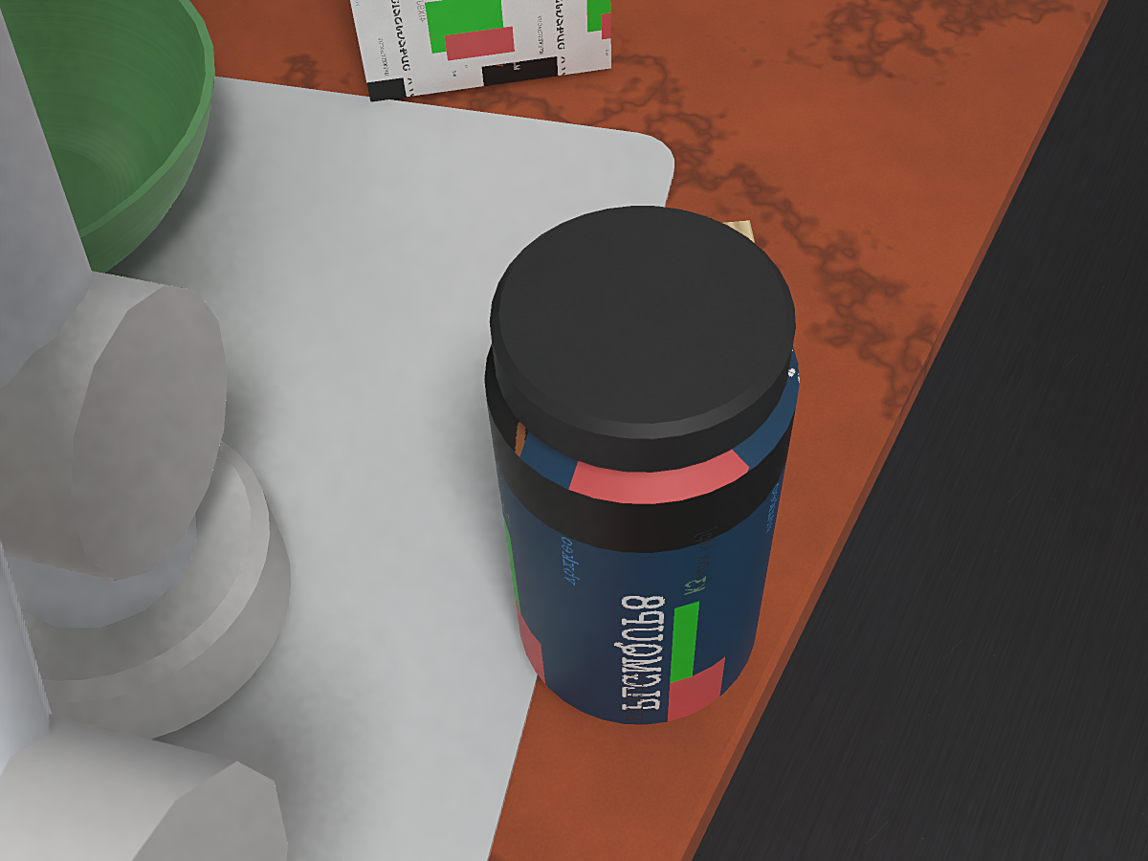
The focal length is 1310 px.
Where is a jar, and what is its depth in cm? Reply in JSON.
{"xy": [640, 452], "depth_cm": 24.3}
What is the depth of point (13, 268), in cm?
24.6
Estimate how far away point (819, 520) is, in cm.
38.2
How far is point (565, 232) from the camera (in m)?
0.268
